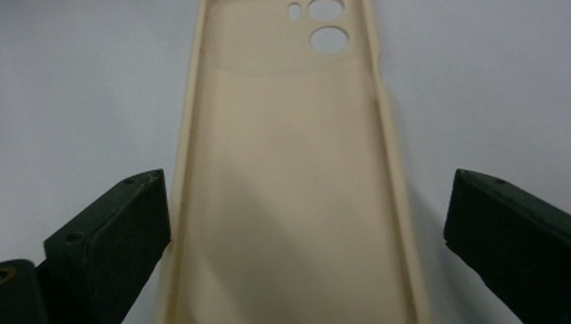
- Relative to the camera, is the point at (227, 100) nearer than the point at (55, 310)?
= No
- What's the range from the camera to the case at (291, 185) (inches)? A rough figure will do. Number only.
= 5
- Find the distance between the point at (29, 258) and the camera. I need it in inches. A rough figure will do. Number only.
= 4
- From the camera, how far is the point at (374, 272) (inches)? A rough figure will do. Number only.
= 4
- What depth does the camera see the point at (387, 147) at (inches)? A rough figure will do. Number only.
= 5
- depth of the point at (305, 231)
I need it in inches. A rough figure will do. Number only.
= 4
